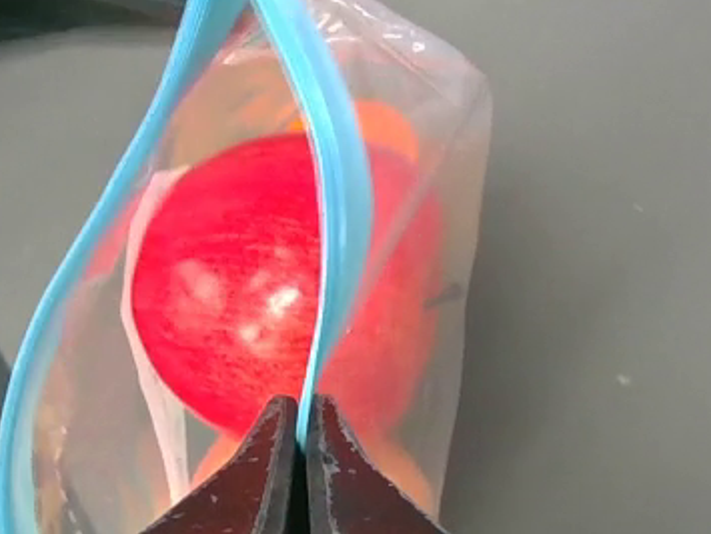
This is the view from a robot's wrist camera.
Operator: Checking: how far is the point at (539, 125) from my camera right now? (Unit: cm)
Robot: Approx. 31.9 cm
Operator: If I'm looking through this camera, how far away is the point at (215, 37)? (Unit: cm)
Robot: Approx. 13.2 cm
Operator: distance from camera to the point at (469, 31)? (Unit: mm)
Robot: Approx. 342 mm
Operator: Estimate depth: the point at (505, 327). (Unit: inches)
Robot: Approx. 11.6 in
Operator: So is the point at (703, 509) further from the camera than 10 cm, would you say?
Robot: Yes
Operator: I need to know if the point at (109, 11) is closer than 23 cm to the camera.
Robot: Yes
